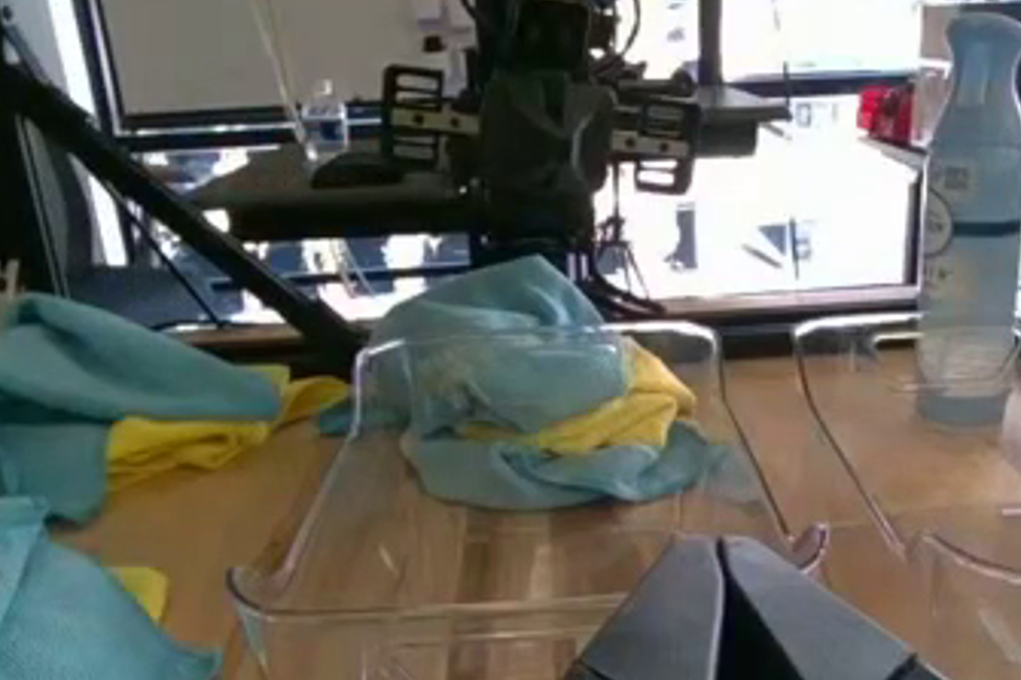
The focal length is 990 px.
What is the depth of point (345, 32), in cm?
322.8
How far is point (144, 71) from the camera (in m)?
3.16
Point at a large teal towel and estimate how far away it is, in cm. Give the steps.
Pixel: (486, 376)
Edge pixels: (442, 499), (602, 339)
Apparent size = sqrt((602 - 442)^2 + (499 - 339)^2) = 226 px
True size ≈ 12.9 cm
Distance = focal length * true size / apparent size = 990 * 12.9 / 226 = 56.5 cm
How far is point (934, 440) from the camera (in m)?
0.61
